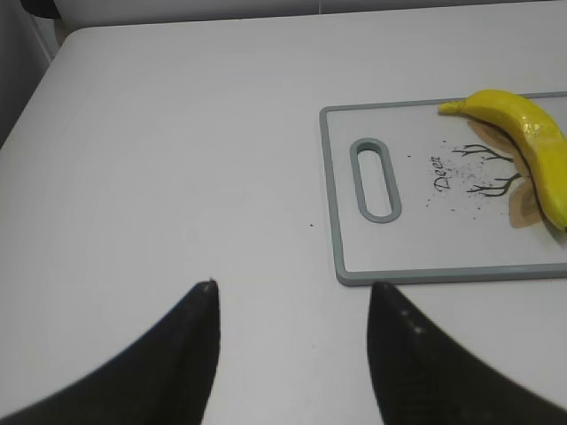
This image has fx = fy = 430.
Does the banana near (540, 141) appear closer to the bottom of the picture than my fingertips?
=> Nope.
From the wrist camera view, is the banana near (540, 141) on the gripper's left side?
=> nope
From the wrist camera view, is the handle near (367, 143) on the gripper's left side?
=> nope
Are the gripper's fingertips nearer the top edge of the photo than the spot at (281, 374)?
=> Yep.
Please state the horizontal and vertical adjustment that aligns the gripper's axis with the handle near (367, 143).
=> Shift 8.2 cm right and 3.5 cm down.
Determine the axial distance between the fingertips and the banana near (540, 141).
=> About 30.6 cm, forward only.
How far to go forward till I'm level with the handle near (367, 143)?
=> Close to 35.5 cm.
